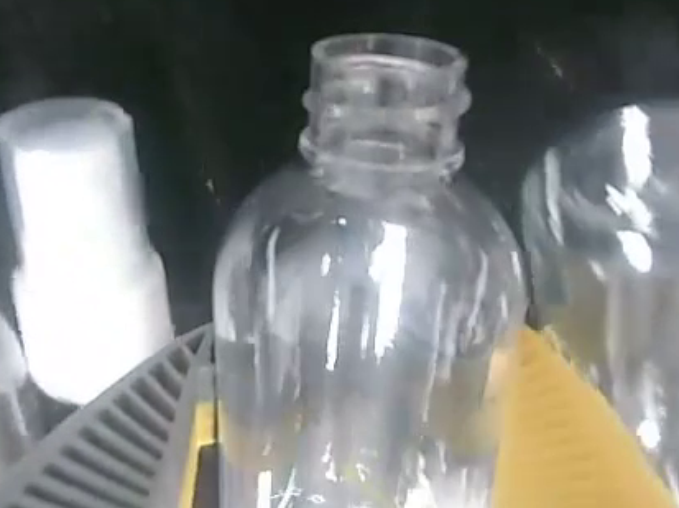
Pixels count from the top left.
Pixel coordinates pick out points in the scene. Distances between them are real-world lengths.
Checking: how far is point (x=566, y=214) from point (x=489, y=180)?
0.7 inches
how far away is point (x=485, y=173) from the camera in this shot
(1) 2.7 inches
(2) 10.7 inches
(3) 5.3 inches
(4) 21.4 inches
(3) 5.3 inches
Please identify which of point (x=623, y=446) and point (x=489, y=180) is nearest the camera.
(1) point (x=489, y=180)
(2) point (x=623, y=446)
(2) point (x=623, y=446)
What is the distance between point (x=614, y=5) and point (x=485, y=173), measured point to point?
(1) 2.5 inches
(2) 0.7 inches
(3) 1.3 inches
(3) 1.3 inches
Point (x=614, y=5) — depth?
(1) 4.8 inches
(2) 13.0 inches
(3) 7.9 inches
(1) 4.8 inches
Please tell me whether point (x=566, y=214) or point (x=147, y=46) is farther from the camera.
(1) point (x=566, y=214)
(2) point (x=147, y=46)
(1) point (x=566, y=214)
